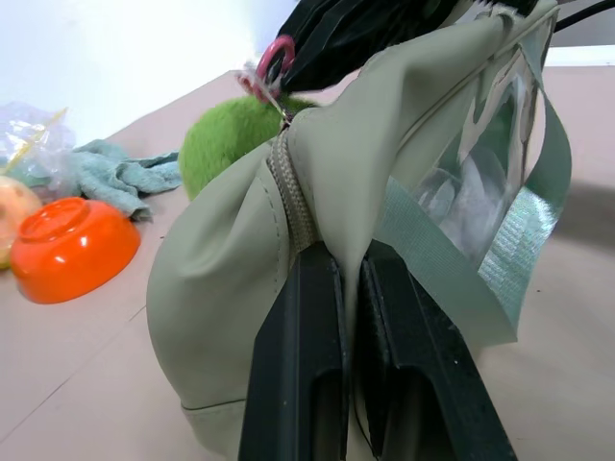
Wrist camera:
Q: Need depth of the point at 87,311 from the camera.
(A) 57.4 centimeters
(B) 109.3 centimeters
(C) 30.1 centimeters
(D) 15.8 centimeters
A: C
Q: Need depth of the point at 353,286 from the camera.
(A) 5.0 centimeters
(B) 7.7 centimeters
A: B
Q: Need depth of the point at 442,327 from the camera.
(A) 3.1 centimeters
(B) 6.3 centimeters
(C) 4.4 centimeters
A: B
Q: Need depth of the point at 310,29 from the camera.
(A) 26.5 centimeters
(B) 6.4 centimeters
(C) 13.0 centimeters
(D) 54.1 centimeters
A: C
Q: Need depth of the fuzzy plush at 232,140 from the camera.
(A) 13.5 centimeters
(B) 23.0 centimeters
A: A
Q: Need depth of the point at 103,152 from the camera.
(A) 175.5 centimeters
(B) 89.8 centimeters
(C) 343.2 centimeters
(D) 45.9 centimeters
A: D
